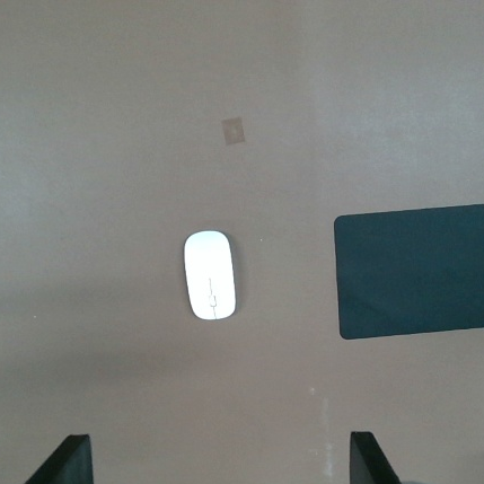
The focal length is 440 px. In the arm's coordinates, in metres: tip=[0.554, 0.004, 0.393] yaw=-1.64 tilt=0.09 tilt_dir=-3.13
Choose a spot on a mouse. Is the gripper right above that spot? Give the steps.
Mouse: pixel (210, 276)
Going straight down, the gripper lands at: (240, 269)
Gap right in the picture ≈ -0.037 m
Gap up in the picture ≈ -0.007 m
Picture right, in the arm's axes = (cos(yaw), sin(yaw)) = (cos(-1.64), sin(-1.64)) = (-0.069, -0.998)
Picture up, in the arm's axes = (-sin(yaw), cos(yaw)) = (0.998, -0.069)
Move = gap right × picture right + gap up × picture up = -0.037 × (-0.069, -0.998) + (-0.007) × (0.998, -0.069) = (-0.004, 0.037) m
New position = tip + move = (0.554, 0.004) + (-0.004, 0.037) = (0.550, 0.041) m
Length of the move = √((-0.004)² + 0.037²) = 0.037 m
Lined up (within 0.02 m)? 0.037 ≥ 0.02, so no
